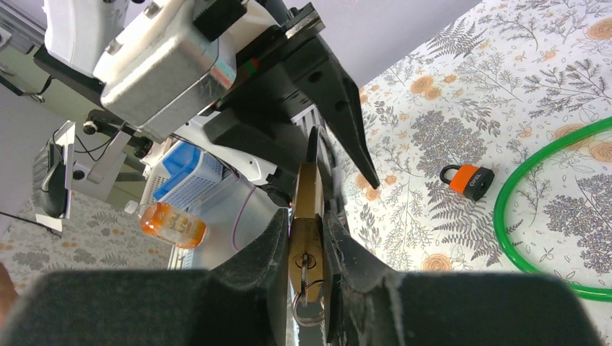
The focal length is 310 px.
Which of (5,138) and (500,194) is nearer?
(500,194)

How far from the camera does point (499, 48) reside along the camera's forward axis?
532mm

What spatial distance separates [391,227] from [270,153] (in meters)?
0.35

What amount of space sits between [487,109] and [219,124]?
467 millimetres

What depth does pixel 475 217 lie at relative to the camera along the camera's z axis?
0.41 metres

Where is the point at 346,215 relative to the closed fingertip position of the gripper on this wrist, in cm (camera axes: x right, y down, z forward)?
(6.9, 5.3, 41.4)

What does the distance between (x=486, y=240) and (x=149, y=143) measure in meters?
1.40

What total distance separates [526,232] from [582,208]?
60 millimetres

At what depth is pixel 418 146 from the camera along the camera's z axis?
21.14 inches

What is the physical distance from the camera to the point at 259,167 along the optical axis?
1.586 feet

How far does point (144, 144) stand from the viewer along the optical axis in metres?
1.39

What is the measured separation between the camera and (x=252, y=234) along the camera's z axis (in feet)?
2.34

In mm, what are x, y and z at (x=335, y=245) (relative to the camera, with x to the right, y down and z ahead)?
(8, 21, 97)

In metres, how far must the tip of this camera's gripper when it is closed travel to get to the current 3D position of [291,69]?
0.07

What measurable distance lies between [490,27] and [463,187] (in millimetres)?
349

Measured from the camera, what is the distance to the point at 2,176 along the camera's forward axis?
180.8 cm

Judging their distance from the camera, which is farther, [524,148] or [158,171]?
[158,171]

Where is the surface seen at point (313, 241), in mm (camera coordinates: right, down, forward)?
(2, 28, 135)

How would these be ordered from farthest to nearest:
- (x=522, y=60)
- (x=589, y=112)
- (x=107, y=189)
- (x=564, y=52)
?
(x=107, y=189), (x=522, y=60), (x=564, y=52), (x=589, y=112)

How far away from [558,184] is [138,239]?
2407 millimetres

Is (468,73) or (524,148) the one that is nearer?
(524,148)

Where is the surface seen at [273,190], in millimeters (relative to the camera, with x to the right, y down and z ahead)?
(-60, 24, 522)

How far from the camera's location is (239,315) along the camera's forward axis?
0.05 m

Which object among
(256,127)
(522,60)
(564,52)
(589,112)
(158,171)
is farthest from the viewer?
(158,171)

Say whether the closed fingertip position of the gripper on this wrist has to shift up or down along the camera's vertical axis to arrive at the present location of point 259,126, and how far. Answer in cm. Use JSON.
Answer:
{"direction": "up", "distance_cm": 4.6}

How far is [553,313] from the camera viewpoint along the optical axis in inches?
1.21

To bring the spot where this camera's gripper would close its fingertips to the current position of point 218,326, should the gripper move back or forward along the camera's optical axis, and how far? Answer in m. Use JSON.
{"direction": "back", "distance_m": 0.110}
